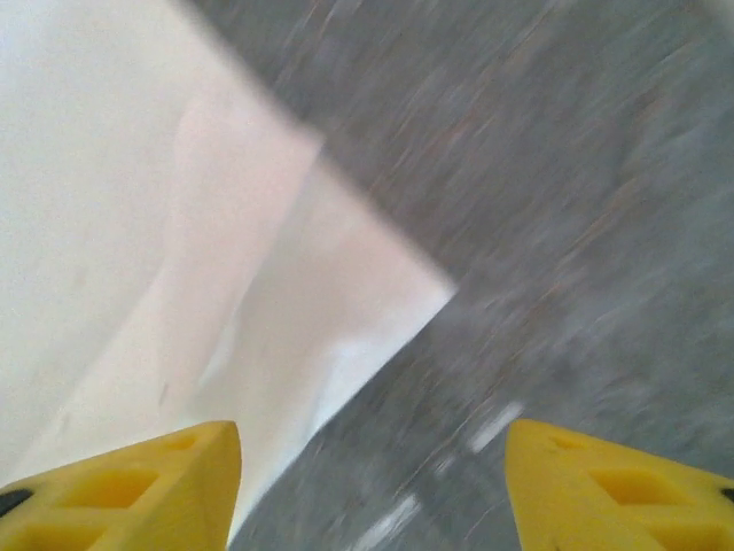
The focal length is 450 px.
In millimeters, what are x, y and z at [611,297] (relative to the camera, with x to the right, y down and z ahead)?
(86, 9, 160)

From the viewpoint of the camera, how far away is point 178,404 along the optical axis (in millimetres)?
144

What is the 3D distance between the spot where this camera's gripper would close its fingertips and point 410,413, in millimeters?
62

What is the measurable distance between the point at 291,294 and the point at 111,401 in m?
0.07

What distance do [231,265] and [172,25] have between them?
7.9cm

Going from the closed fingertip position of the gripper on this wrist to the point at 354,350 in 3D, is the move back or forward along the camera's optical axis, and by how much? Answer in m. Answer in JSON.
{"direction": "forward", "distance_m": 0.057}

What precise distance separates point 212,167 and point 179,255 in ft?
0.10

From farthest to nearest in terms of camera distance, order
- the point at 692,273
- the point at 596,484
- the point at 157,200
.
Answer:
1. the point at 692,273
2. the point at 157,200
3. the point at 596,484

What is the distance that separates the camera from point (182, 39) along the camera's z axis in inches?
5.59

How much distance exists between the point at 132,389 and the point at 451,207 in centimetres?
12.0

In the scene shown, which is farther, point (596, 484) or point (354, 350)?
point (354, 350)

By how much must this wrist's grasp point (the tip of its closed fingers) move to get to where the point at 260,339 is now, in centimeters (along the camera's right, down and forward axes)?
(-3.7, -1.3, 5.3)

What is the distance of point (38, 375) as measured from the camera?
13.9 cm

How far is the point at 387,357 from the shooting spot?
15.2cm

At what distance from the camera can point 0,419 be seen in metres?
0.14

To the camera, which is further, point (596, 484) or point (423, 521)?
point (423, 521)

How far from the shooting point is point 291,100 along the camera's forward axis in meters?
0.15

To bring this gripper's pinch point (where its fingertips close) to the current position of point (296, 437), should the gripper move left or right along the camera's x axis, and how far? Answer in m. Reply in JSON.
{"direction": "left", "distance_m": 0.025}

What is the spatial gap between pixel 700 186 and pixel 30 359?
0.24 m

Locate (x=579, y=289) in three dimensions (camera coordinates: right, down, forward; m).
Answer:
(0.074, 0.006, 0.159)

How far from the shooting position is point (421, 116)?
0.15 metres

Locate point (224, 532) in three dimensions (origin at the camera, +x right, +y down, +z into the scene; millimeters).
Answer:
(-28, 49, 84)

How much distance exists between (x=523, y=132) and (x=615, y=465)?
11.7cm

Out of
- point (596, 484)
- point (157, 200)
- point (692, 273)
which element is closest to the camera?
point (596, 484)

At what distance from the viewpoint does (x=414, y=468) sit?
0.504 ft

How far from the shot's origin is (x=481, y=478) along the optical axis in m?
0.16
